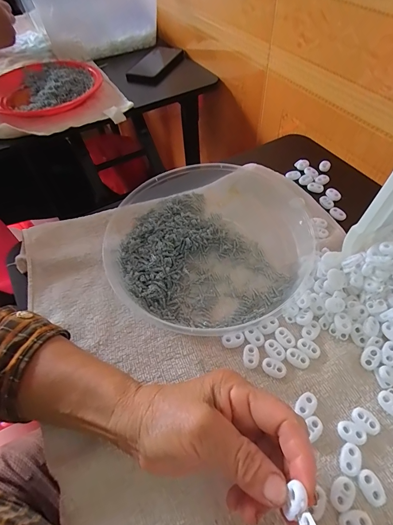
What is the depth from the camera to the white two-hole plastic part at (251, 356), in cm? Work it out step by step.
Edges: (251, 344), (251, 369)
Actual size parallel to the image plane ≈ 2.4 cm
Size in pixels = 369 - 344 = 25 px
Focal length ≈ 310 px
Distance = focal length * actual size / size in pixels = 310 * 2.4 / 25 = 29.8 cm
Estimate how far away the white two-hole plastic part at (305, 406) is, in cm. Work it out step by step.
Edges: (314, 395), (299, 414)
Actual size parallel to the image plane ≈ 2.1 cm
Size in pixels = sqrt((314 - 299)^2 + (414 - 395)^2) = 24 px
Distance = focal length * actual size / size in pixels = 310 * 2.1 / 24 = 27.1 cm
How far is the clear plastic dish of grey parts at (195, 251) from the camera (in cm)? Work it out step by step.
Edges: (102, 251), (316, 251)
Actual size parallel to the image plane ≈ 25.8 cm
Size in pixels = 316 - 102 = 214 px
Distance = focal length * actual size / size in pixels = 310 * 25.8 / 214 = 37.4 cm
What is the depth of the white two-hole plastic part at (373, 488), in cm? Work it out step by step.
Edges: (361, 470), (382, 506)
Actual size parallel to the image plane ≈ 3.1 cm
Size in pixels = sqrt((382 - 361)^2 + (506 - 470)^2) = 42 px
Distance = focal length * actual size / size in pixels = 310 * 3.1 / 42 = 22.9 cm
